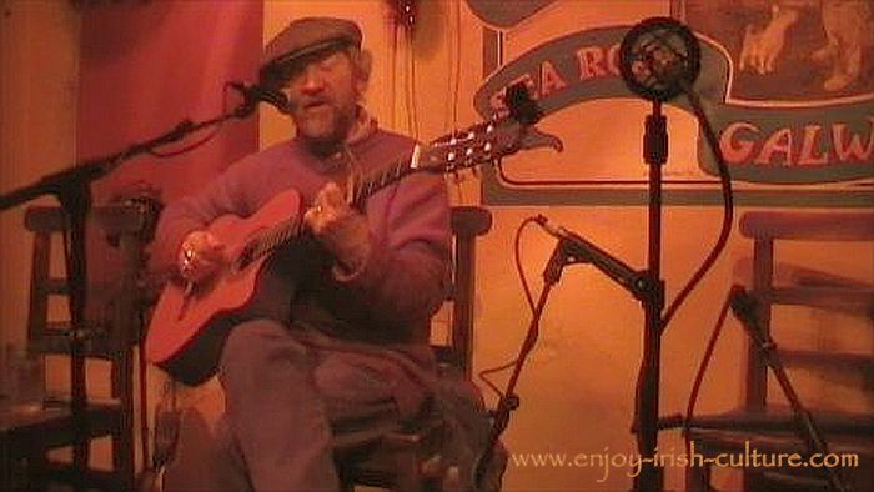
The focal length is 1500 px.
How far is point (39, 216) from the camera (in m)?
3.505
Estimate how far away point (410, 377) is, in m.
3.195
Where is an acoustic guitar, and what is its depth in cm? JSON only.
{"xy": [276, 227], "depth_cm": 317.6}
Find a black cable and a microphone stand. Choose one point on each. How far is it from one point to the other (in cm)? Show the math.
Black cable: pixel (727, 210), depth ≈ 293.4 cm
Microphone stand: pixel (526, 347), depth ≈ 316.9 cm
Gap in the image plane ≈ 47.5 cm
Depth gap = 316.9 - 293.4 = 23.5 cm
Distance = sqrt(gap in the image plane^2 + depth gap^2) = sqrt(47.5^2 + 23.5^2) = 53.0 cm
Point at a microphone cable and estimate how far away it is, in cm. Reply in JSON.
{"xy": [528, 300], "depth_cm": 316.7}
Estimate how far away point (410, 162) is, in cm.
316.0
